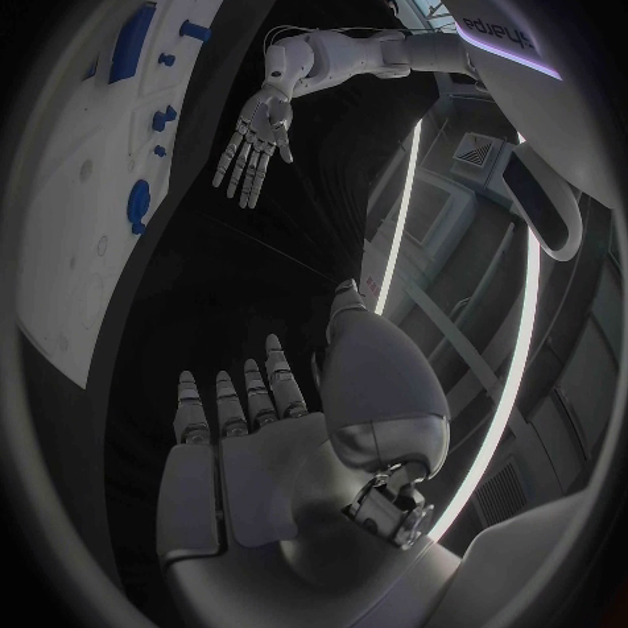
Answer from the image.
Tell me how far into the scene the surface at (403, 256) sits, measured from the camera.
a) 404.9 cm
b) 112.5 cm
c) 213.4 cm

c) 213.4 cm

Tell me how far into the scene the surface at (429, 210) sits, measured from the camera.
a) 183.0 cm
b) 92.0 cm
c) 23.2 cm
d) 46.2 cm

a) 183.0 cm

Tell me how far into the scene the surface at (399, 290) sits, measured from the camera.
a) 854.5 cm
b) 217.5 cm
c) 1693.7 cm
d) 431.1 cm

b) 217.5 cm

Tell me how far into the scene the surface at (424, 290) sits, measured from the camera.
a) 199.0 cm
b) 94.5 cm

a) 199.0 cm

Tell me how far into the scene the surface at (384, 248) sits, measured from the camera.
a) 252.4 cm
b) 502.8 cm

a) 252.4 cm

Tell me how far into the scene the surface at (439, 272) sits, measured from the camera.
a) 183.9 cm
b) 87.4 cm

a) 183.9 cm

